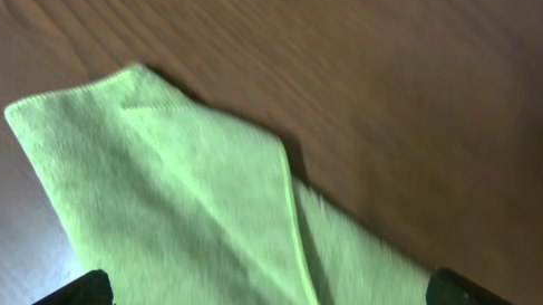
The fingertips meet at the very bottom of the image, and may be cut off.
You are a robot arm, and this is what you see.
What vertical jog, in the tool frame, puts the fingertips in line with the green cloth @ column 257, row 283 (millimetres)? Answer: down: 99
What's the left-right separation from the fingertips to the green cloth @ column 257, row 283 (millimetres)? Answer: left: 6
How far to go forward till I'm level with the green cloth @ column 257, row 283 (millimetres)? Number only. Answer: 113
